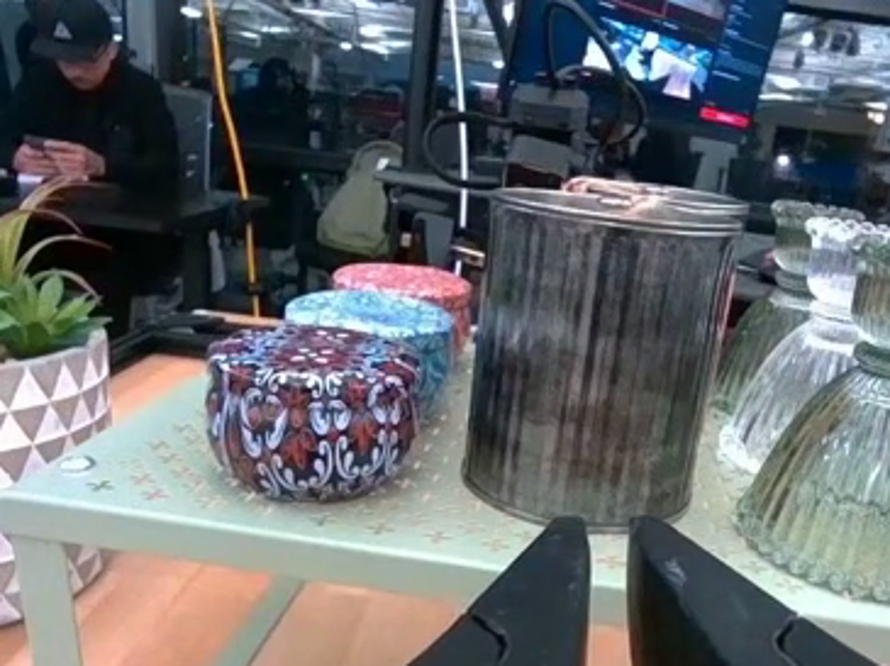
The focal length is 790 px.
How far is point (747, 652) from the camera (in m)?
0.067
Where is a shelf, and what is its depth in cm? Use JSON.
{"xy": [403, 525], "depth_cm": 21.5}
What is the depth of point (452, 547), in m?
0.209
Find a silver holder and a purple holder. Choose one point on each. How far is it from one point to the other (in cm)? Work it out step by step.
Silver holder: at (601, 359), depth ≈ 20.9 cm
Purple holder: at (308, 411), depth ≈ 20.7 cm
Difference in the image plane ≈ 7.8 cm
Depth difference = 20.9 - 20.7 = 0.2 cm
Total distance = sqrt(difference in the image plane^2 + depth difference^2) = sqrt(7.8^2 + 0.2^2) = 7.8 cm
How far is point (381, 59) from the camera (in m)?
3.090
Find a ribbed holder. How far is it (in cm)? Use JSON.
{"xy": [869, 430], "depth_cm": 20.9}
